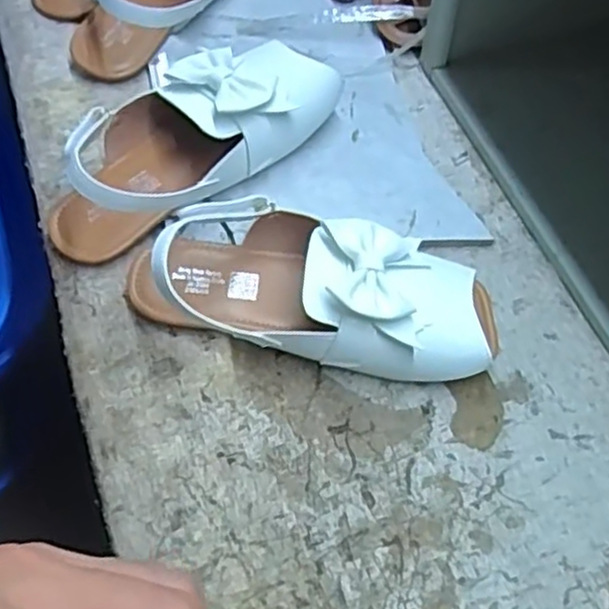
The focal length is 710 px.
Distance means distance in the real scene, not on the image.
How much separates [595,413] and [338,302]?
16.7 cm

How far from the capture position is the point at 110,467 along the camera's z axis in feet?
1.274

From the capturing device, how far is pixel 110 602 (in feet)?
0.625

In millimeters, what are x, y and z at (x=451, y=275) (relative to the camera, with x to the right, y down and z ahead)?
(87, -17, 420)

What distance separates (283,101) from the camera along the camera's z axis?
446mm

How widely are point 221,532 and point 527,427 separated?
7.07 inches

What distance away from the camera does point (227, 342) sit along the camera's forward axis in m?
0.425

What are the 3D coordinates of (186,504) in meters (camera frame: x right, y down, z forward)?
(-0.062, 0.105, 0.378)

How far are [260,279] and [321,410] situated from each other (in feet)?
0.290

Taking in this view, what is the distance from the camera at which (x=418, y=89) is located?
53.8 centimetres

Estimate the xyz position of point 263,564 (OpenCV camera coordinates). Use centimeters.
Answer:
(-2.1, 13.2, 36.6)

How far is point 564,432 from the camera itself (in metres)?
0.406

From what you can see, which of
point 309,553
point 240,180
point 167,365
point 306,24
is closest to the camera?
point 309,553

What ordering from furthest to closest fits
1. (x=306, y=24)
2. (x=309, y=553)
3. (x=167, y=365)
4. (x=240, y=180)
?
(x=306, y=24), (x=240, y=180), (x=167, y=365), (x=309, y=553)

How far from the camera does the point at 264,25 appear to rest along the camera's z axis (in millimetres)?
546

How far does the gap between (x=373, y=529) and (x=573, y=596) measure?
0.105 metres

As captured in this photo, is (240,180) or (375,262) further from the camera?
(240,180)

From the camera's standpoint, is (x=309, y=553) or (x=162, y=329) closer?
(x=309, y=553)

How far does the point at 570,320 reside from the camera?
0.441 m

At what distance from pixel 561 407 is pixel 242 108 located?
26.0 cm

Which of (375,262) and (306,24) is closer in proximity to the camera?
(375,262)

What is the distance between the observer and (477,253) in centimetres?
46.4

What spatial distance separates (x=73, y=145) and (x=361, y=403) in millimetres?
220
